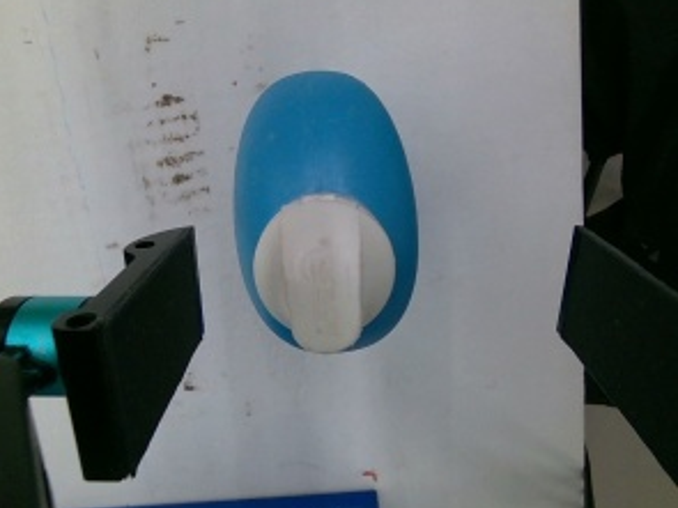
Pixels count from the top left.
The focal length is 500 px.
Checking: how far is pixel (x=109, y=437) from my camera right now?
74 mm

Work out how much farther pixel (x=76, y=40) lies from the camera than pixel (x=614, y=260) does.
192 mm

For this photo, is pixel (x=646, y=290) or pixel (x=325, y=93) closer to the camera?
Pixel (x=646, y=290)

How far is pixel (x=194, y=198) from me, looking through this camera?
302 mm

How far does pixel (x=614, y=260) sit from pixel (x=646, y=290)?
10 mm

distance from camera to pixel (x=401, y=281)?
131 mm

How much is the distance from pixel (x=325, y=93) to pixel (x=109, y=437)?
103 mm

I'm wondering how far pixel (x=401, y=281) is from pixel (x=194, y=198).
205 mm

